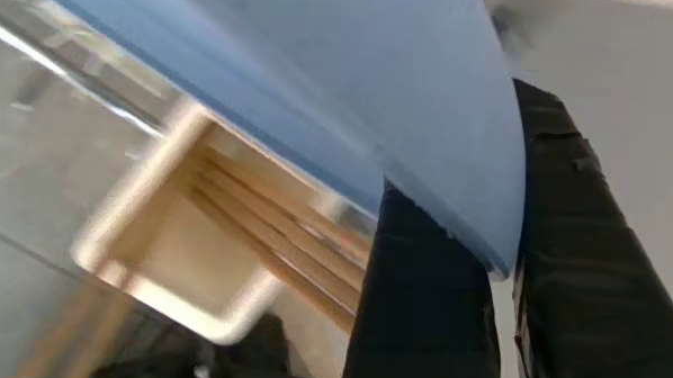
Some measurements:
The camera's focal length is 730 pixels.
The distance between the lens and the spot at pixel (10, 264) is 0.902 m.
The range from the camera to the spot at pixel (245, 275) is 0.339 m.
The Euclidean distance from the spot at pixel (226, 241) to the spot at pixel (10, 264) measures 0.647 m.
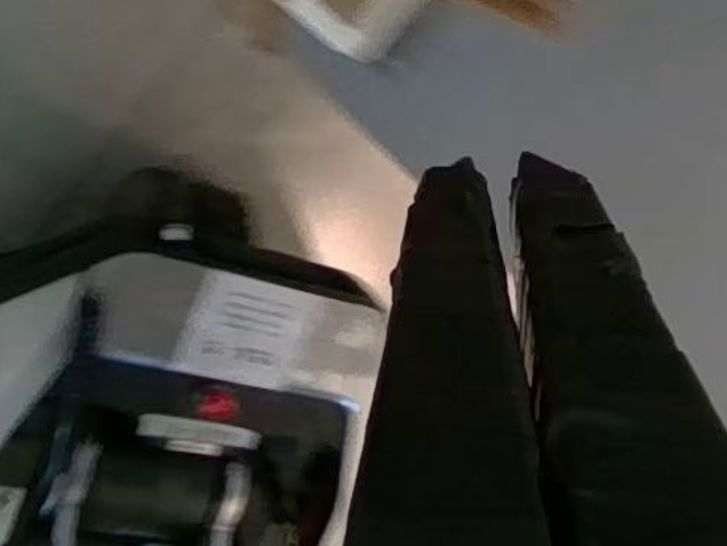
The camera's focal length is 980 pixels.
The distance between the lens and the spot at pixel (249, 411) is 0.866 m.
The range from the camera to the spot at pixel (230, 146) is 0.976 m.
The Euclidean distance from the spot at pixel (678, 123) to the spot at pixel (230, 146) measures 0.631 m.
